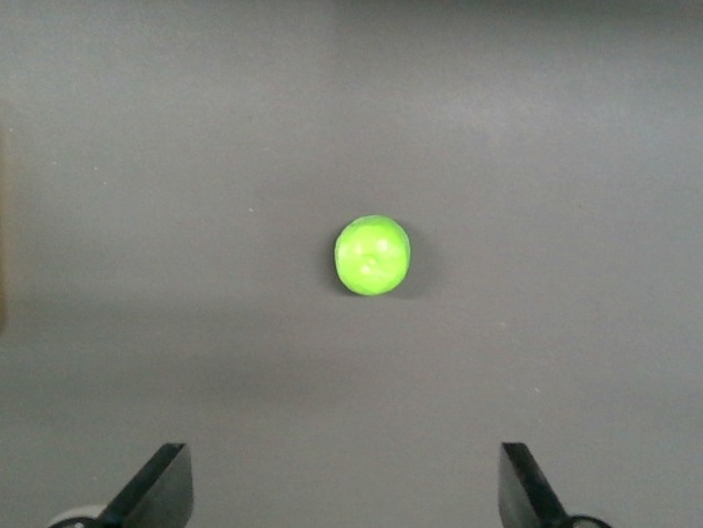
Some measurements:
Q: What distance is the spot at x=354, y=224 from the camera at in m?
A: The spot at x=354, y=224 sits about 0.506 m away.
Q: At what distance from the camera does the spot at x=622, y=318 appear in m?
A: Around 0.550 m.
Q: How far does the spot at x=531, y=305 lie from the point of view of this shot in m?
A: Estimated at 0.552 m.
Q: Report the depth value at the spot at x=679, y=3. Answer in m.
A: Around 0.496 m.
Q: Measure how far the spot at x=438, y=318 and the spot at x=473, y=217 are from each other. Answer in m.
A: Roughly 0.114 m.
Q: I'd like the distance from the camera to the spot at x=438, y=318. Answer in m.
A: The spot at x=438, y=318 sits about 0.559 m away.
Q: Need depth of the spot at x=634, y=169 from the camera. Answer in m.
A: 0.524 m or so.
Q: Need depth of the spot at x=473, y=217 from the camera. Answer in m.
A: 0.539 m, roughly.
